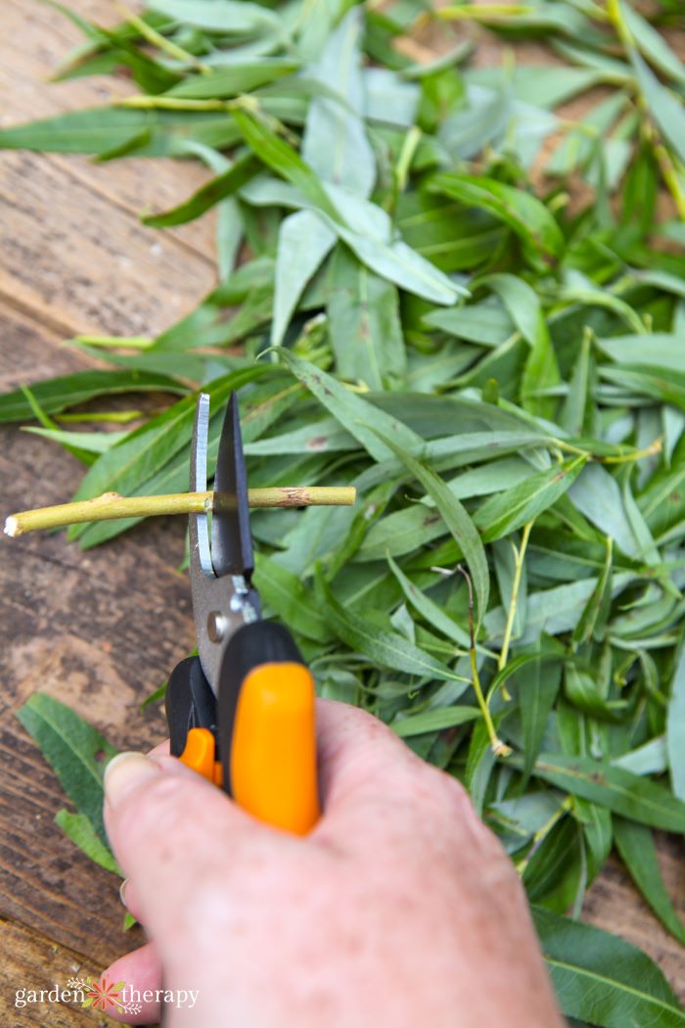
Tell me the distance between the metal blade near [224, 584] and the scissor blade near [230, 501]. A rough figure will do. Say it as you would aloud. Two centimetres
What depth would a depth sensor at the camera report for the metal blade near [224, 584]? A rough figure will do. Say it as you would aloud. Thirty-one centimetres
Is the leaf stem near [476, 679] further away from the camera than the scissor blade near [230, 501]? Yes
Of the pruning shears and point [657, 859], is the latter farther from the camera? Yes
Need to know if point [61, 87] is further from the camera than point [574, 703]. Yes
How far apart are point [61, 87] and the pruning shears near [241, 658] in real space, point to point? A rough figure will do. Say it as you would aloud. Twenty-eight centimetres
